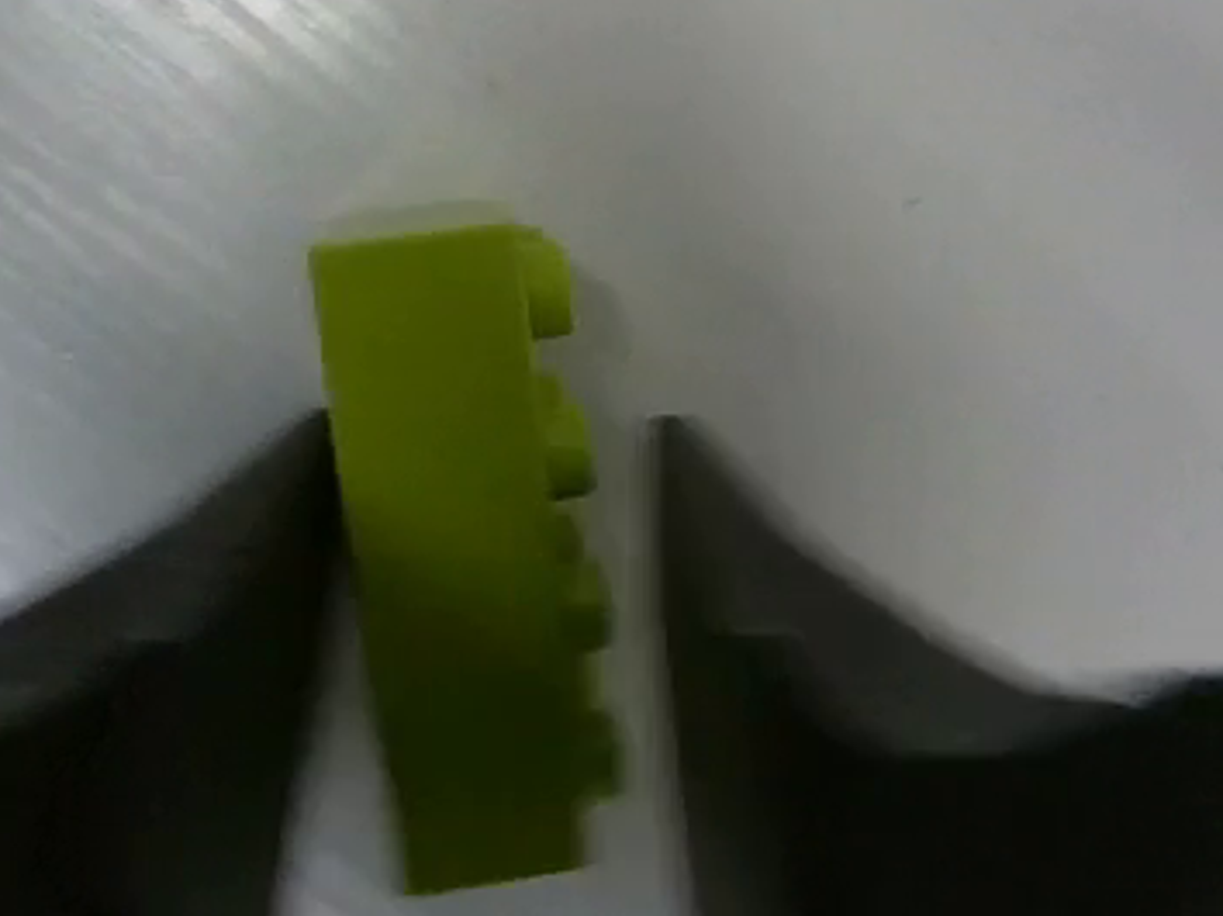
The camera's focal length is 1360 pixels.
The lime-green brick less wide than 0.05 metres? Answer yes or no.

Yes

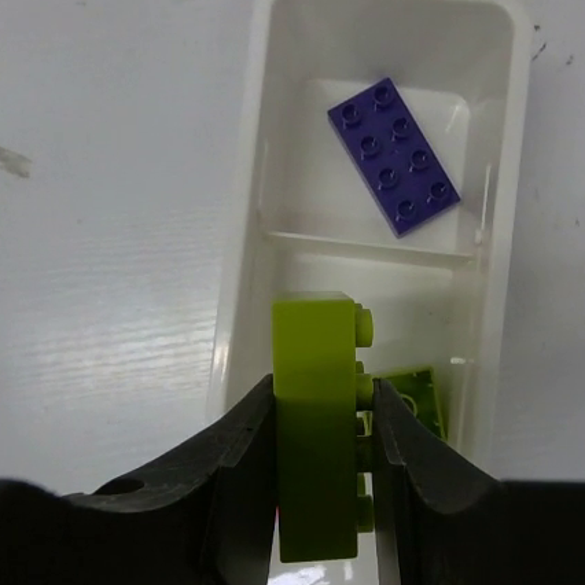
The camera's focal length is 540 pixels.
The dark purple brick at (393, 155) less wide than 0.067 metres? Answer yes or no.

Yes

